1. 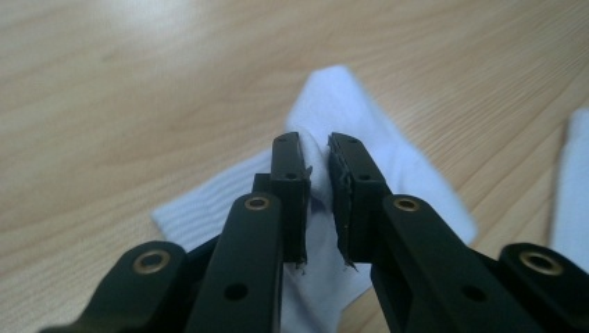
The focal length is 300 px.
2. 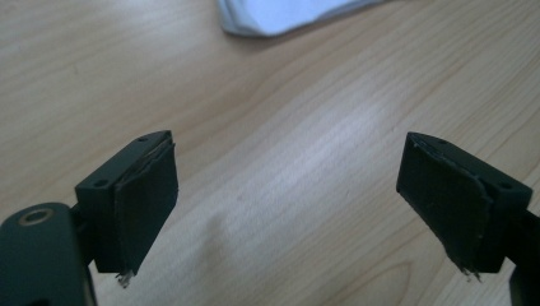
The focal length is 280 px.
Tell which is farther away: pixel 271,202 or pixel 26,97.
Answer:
pixel 26,97
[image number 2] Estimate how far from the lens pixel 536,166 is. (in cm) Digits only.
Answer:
15.5
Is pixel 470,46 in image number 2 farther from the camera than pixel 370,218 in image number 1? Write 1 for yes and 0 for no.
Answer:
1
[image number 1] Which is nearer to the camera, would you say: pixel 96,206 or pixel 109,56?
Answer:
pixel 96,206
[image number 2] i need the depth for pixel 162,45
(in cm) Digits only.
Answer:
19.0
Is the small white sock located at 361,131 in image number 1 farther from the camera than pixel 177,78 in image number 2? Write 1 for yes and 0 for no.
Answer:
0
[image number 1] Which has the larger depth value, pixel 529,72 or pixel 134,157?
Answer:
pixel 529,72
